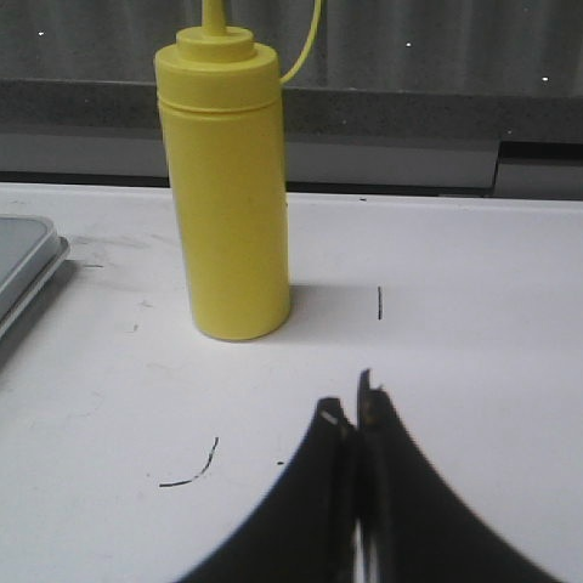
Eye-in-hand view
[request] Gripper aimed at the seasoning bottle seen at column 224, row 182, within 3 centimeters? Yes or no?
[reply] No
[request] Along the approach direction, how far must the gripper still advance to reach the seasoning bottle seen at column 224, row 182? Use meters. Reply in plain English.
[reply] The approach-axis offset between the TCP and the seasoning bottle seen at column 224, row 182 is 0.204 meters.
